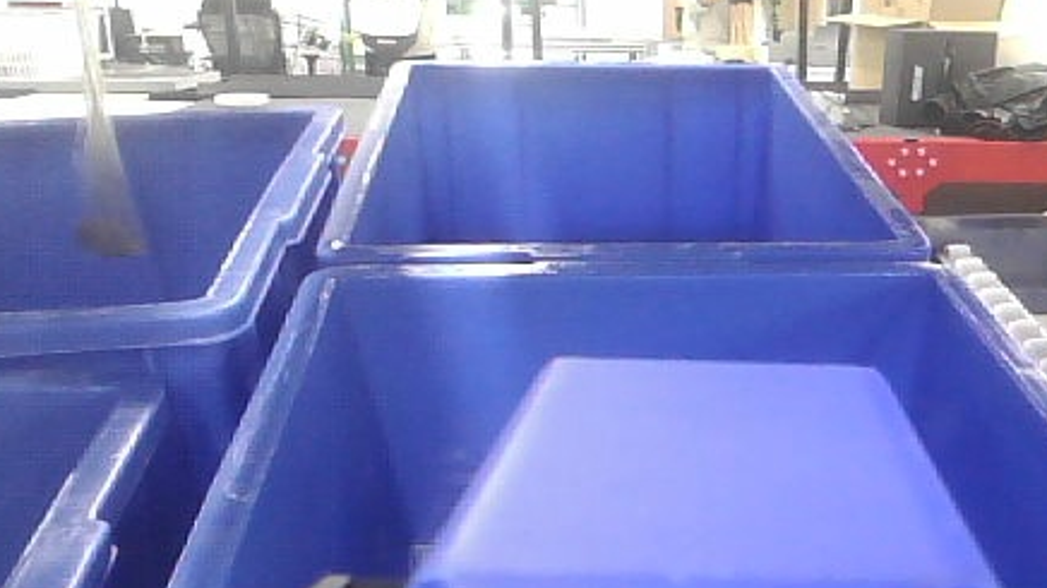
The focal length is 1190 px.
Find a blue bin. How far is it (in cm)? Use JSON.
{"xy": [522, 162], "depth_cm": 100.3}
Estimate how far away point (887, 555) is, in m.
0.09
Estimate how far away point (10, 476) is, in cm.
50.0
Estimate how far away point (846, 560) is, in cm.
8.6
